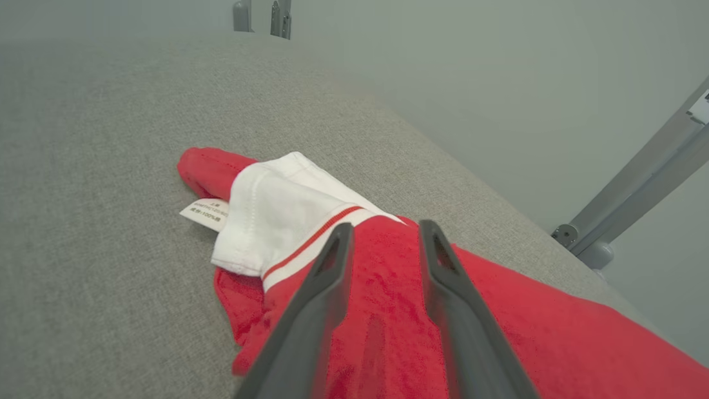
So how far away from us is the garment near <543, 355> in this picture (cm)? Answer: 13.8cm
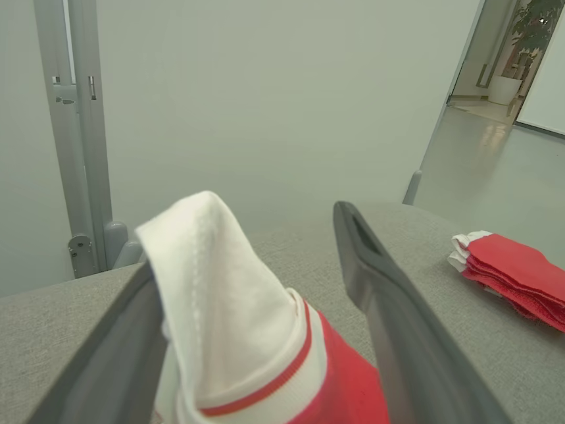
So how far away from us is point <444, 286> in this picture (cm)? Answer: 39.5cm
